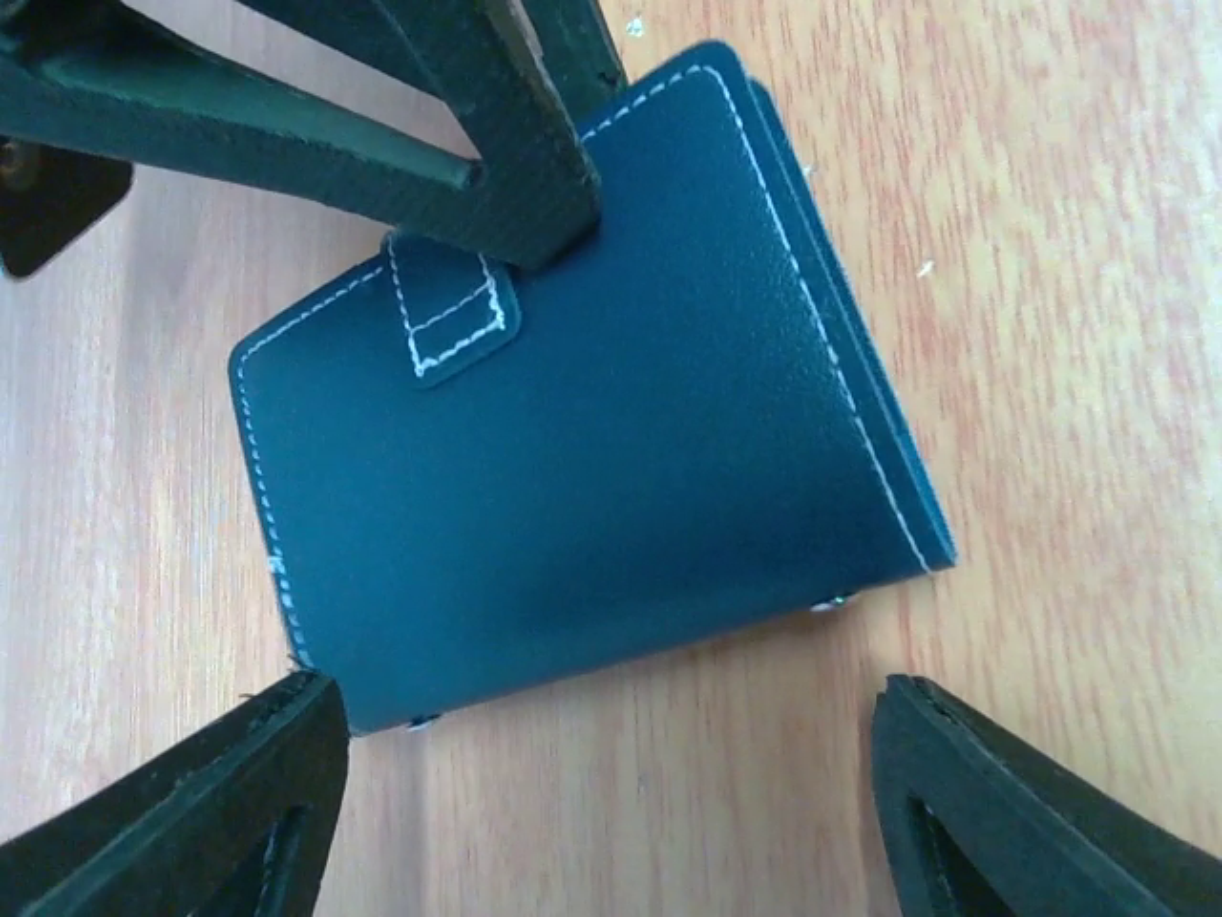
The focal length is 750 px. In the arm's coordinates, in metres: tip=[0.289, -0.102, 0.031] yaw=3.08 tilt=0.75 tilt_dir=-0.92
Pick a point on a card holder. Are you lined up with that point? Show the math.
Card holder: at (631, 449)
Going straight down, the gripper lands at: (686, 687)
Offset right in the image ≈ 0.001 m
Offset up in the image ≈ 0.035 m
Image right, in the arm's axes = (cos(yaw), sin(yaw)) = (cos(3.08), sin(3.08)) = (-0.998, 0.062)
Image up, in the arm's axes = (-sin(yaw), cos(yaw)) = (-0.062, -0.998)
Move = offset right × image right + offset up × image up = 0.001 × (-0.998, 0.062) + 0.035 × (-0.062, -0.998) = (-0.003, -0.035) m
Goal = tip + move = (0.289, -0.102) + (-0.003, -0.035) = (0.286, -0.137) m
Distance to move = √((-0.003)² + (-0.035)²) = 0.035 m
Lined up (within 0.02 m)? 0.035 ≥ 0.02, so no
